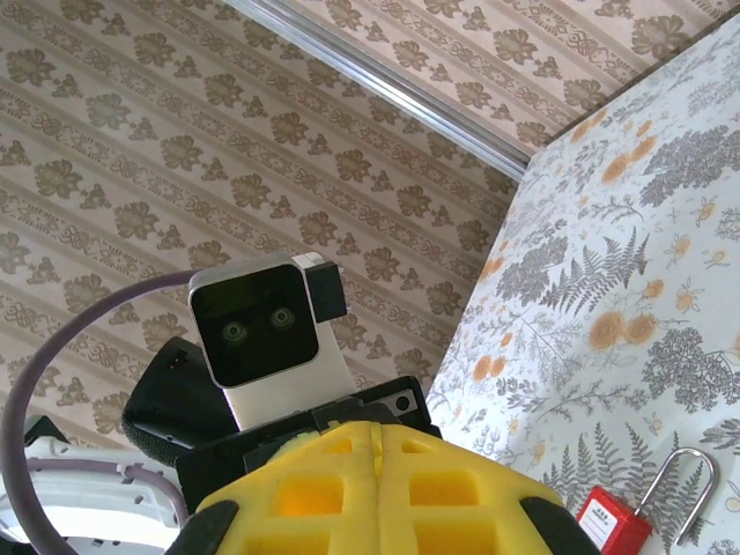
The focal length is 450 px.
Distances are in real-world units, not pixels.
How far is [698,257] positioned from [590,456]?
185 millimetres

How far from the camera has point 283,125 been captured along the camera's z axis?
83.5 centimetres

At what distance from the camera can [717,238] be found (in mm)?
358

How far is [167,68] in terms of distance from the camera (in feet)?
2.62

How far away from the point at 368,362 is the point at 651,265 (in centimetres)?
50.6

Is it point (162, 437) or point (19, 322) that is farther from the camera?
point (19, 322)

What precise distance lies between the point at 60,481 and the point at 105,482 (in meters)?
0.04

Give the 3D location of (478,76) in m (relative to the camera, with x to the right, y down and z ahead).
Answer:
(0.182, -0.349, 0.782)

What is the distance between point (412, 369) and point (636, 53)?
0.60 m

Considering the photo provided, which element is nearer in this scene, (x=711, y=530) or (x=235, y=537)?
(x=235, y=537)

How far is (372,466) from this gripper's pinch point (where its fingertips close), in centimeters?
2.0

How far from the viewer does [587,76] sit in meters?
0.68

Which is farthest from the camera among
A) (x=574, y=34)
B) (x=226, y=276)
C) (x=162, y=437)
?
(x=574, y=34)

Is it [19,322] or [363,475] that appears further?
[19,322]

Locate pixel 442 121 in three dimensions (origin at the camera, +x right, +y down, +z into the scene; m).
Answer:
(0.135, -0.304, 0.884)

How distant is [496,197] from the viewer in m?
0.92

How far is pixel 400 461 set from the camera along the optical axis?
7.5 centimetres

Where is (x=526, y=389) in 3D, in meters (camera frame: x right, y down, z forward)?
(0.168, 0.123, 0.494)

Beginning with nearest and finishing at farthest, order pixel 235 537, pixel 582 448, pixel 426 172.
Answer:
pixel 235 537 → pixel 582 448 → pixel 426 172

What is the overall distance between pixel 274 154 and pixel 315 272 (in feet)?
2.32

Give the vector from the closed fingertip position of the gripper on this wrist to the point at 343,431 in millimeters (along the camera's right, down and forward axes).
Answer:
(-7, -6, -7)

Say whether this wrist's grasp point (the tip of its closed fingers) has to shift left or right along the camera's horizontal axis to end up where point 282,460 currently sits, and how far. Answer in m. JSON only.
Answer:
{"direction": "left", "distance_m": 0.017}

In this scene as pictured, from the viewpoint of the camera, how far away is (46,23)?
0.76m

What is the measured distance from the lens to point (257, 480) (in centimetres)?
7.0

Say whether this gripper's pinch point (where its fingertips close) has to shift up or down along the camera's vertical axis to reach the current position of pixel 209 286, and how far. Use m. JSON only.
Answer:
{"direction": "up", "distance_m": 0.032}

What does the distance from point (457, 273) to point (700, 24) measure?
1.655 ft

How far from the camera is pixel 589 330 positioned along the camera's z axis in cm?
44.9
